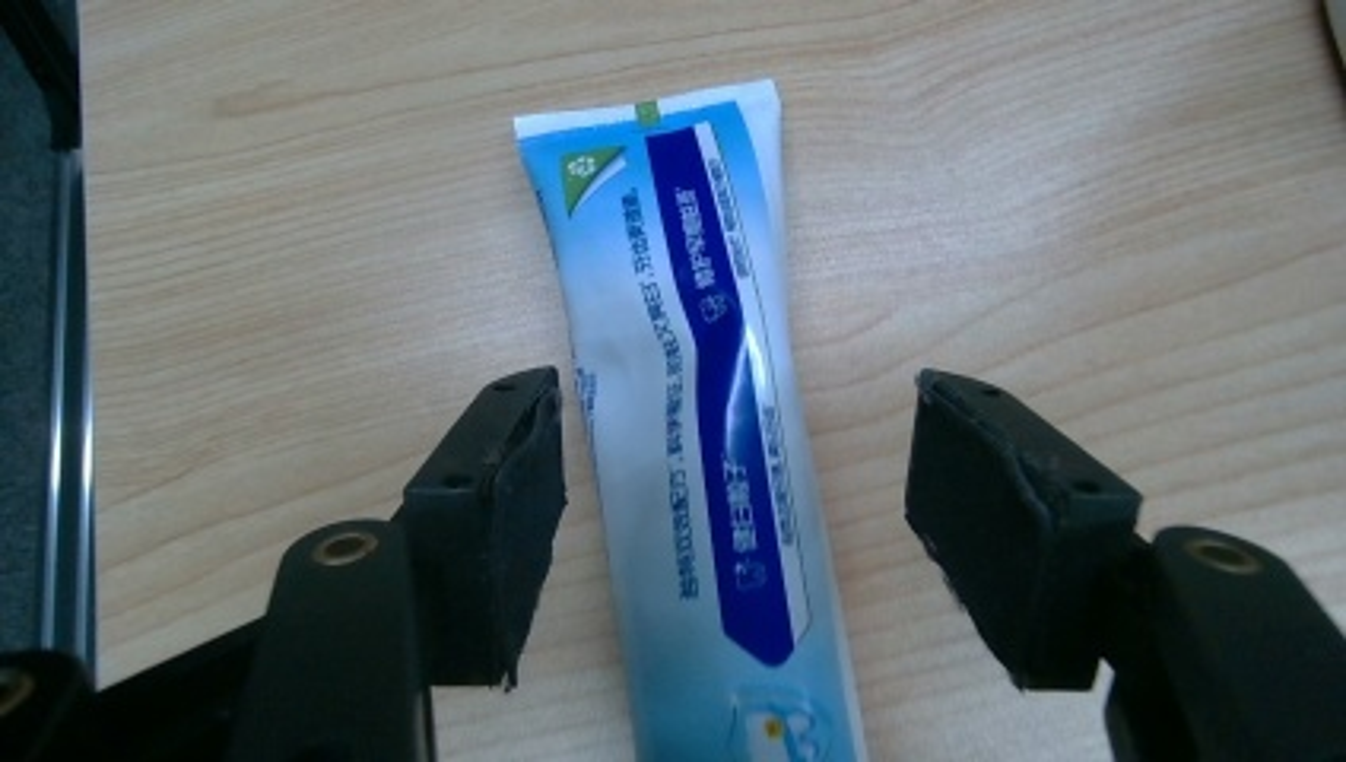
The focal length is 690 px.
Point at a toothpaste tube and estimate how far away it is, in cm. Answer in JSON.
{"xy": [655, 173], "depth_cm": 14.0}
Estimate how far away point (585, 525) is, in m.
0.146
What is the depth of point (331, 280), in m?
0.163
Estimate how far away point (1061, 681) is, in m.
0.075
